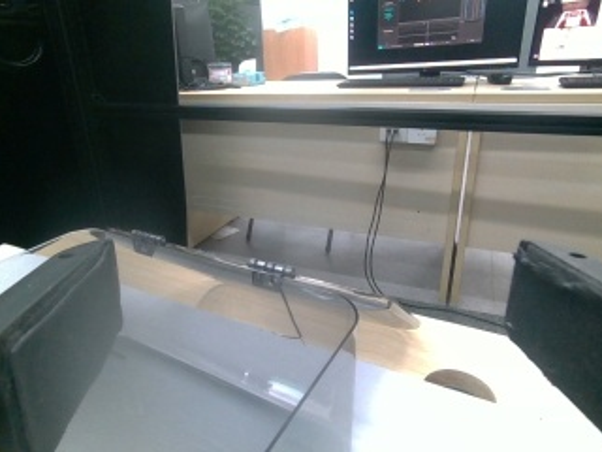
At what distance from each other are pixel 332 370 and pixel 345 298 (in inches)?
1.81

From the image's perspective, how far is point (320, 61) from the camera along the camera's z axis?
159.15 inches

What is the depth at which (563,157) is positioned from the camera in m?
1.180

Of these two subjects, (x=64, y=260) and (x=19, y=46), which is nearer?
(x=64, y=260)

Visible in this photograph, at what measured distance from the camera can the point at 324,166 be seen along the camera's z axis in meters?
1.456

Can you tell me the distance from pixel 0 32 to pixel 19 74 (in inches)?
4.93

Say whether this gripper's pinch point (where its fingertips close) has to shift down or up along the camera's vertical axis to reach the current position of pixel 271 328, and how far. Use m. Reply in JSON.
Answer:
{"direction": "down", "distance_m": 0.057}

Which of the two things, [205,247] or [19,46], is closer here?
[19,46]

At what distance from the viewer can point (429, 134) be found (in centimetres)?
126.6

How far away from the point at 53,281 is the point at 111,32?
1377 mm

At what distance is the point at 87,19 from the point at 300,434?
1431mm

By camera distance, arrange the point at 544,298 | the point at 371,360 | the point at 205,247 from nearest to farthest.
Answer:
1. the point at 544,298
2. the point at 371,360
3. the point at 205,247

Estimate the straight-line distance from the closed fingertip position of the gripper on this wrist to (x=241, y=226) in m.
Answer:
2.111

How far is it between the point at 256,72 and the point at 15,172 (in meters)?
1.037

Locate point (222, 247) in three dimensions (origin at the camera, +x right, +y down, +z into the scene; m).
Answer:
(-0.387, 0.107, 1.998)

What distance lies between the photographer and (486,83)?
136.2 cm

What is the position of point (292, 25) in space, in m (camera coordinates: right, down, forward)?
(-0.087, -1.976, 4.014)

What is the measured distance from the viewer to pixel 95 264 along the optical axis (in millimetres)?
79

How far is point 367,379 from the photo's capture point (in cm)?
28.7

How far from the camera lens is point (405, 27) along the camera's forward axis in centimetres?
151.3

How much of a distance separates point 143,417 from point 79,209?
1.486m

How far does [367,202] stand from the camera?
1.438 m

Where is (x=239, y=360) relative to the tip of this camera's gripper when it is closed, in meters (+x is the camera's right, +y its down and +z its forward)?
(-0.044, 0.086, 0.166)

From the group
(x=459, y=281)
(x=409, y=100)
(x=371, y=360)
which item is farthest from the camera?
(x=459, y=281)

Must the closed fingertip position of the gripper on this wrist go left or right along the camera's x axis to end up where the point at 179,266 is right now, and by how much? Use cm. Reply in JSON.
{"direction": "left", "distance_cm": 8.4}

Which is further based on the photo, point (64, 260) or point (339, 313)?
point (339, 313)

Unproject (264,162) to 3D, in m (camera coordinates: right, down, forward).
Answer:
(-0.141, -0.240, 1.550)
